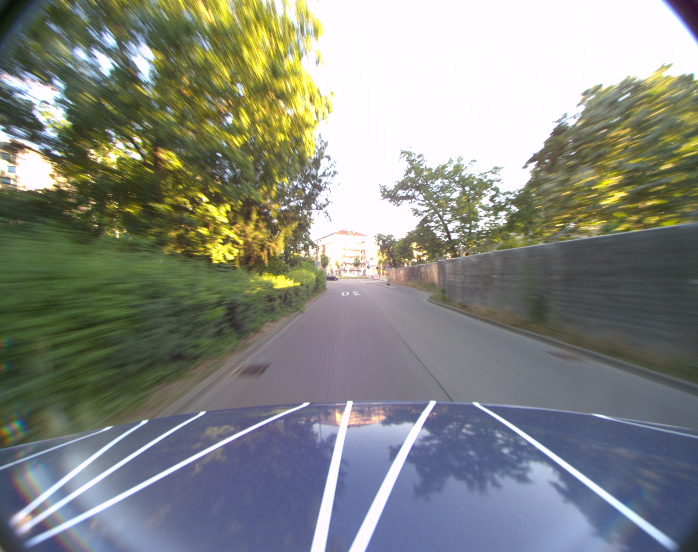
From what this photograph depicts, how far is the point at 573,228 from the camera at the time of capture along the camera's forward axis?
22.3 ft

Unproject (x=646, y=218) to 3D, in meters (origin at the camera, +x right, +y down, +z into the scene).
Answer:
(7.10, -1.42, 5.86)

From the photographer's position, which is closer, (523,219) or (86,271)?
(86,271)

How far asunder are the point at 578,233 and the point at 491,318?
3603mm

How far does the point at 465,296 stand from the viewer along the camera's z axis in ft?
33.5

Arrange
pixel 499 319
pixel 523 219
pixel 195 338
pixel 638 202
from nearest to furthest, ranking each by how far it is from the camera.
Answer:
pixel 195 338 < pixel 638 202 < pixel 499 319 < pixel 523 219

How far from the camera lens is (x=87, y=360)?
91.2 inches

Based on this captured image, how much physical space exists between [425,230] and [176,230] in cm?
1649

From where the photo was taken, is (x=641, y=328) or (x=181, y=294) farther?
(x=641, y=328)

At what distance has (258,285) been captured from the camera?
7075 millimetres

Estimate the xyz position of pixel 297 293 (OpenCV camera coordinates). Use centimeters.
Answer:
(-226, 64, 1046)

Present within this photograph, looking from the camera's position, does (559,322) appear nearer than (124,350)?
No

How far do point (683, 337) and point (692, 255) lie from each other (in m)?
1.19

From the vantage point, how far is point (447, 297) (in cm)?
1227

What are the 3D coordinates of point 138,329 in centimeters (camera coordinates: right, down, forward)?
(-244, 58, 282)

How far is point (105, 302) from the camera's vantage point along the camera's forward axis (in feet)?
8.64

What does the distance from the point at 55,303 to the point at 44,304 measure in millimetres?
70

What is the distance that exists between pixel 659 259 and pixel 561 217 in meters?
3.22

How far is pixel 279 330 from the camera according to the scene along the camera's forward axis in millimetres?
6965

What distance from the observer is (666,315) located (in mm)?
3772

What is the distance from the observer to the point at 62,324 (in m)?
2.14

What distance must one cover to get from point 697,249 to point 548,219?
12.4ft

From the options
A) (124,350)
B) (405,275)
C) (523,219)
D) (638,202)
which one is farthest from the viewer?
(405,275)
